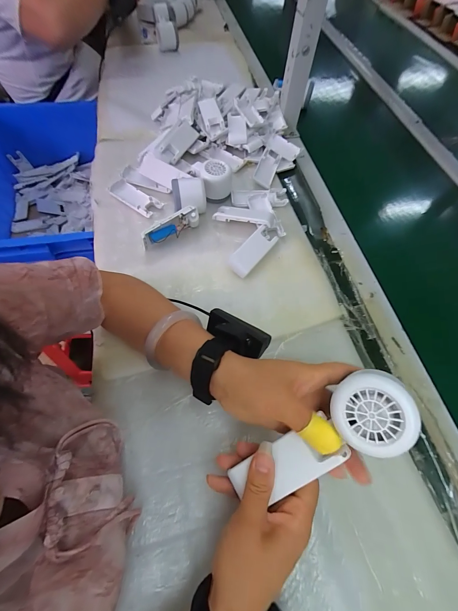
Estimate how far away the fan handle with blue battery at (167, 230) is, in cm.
43.6
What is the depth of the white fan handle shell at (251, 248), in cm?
42.5
